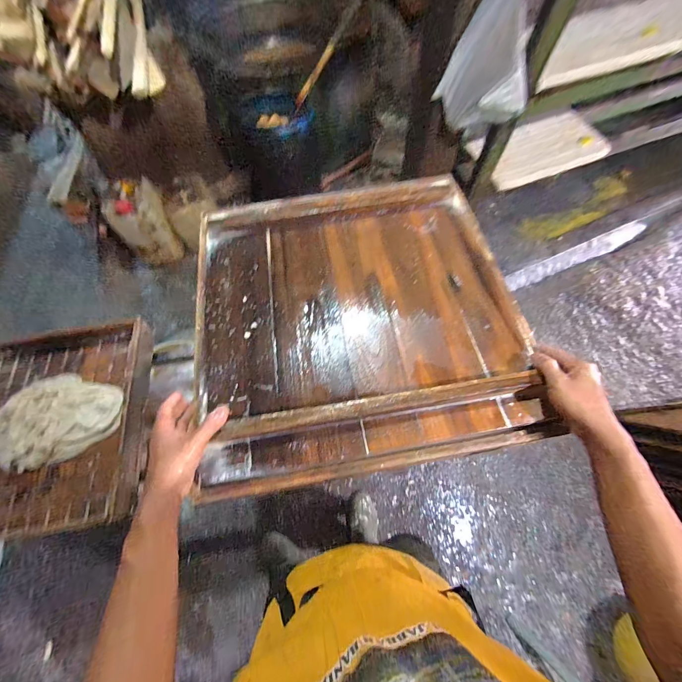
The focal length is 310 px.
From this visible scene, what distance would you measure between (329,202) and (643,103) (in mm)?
1914

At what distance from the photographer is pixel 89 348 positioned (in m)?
0.973

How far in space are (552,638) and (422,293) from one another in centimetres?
136.9

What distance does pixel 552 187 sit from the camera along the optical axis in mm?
1834

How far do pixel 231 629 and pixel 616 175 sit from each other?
3.027 meters

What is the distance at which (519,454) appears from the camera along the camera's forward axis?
133.3 centimetres

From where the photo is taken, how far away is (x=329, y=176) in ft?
6.550

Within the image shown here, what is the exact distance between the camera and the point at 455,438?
0.427 m

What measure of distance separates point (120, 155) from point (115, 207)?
256 mm

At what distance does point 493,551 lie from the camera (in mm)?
1187

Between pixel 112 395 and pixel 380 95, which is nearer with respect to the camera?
pixel 112 395

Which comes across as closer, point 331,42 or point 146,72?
point 146,72

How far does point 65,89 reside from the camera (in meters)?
1.091

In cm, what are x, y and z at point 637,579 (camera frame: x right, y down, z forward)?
(31.7, 25.5, 32.7)

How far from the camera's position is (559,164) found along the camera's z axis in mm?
1348

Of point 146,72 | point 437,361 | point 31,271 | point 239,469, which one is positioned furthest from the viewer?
point 31,271

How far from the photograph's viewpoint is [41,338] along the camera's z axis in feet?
3.151

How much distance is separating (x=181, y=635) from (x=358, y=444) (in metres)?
1.239

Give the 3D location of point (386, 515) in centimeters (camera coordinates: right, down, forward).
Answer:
(18.7, 71.2, 124.8)

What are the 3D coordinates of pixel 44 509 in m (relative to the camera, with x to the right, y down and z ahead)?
(-0.768, 0.438, 0.794)

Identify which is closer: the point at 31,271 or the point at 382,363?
the point at 382,363

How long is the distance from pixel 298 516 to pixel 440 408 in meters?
1.102

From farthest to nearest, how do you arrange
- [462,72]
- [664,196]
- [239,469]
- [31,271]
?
[664,196]
[31,271]
[462,72]
[239,469]
